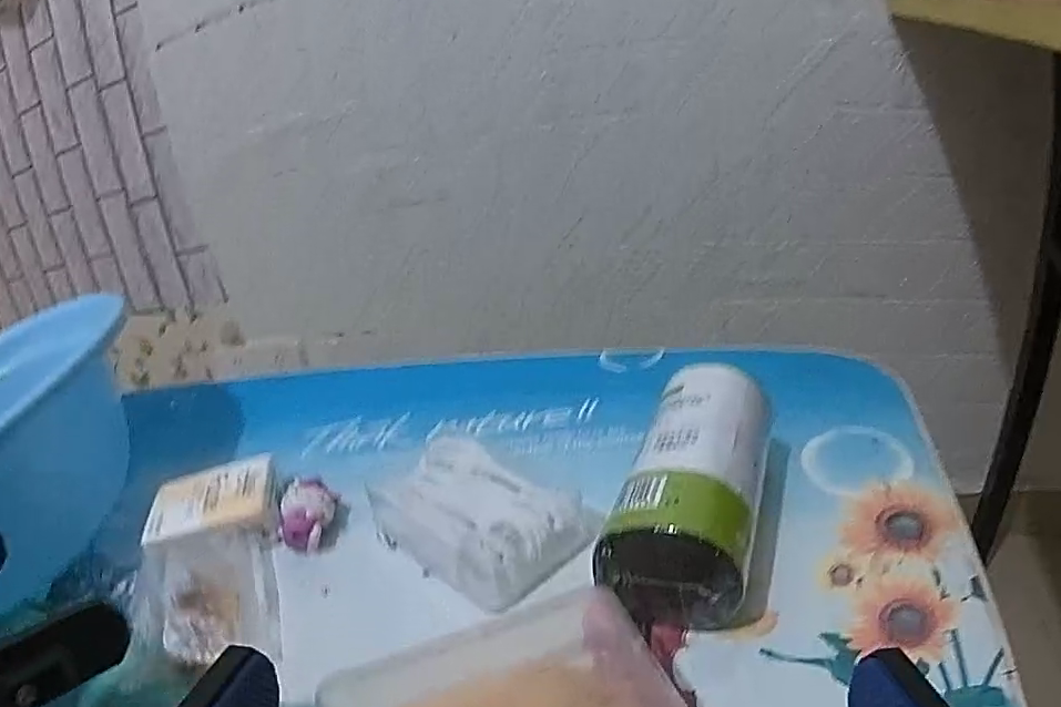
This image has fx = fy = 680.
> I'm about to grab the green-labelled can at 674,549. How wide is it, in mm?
approx. 44 mm
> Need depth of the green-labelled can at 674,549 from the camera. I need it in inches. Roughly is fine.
approx. 8 in
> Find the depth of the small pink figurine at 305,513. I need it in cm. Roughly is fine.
approx. 27 cm
